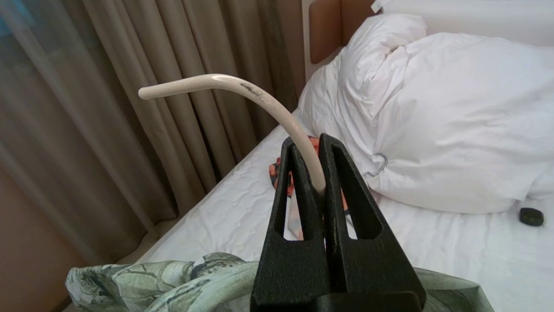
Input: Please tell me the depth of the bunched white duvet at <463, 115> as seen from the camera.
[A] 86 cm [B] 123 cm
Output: A
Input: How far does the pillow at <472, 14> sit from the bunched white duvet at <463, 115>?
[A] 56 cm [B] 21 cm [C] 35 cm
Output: A
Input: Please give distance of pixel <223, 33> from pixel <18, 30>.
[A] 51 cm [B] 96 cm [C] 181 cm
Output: B
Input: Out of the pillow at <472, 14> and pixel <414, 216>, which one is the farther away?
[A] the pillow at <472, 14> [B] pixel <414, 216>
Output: A
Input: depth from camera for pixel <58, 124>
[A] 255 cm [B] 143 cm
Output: B
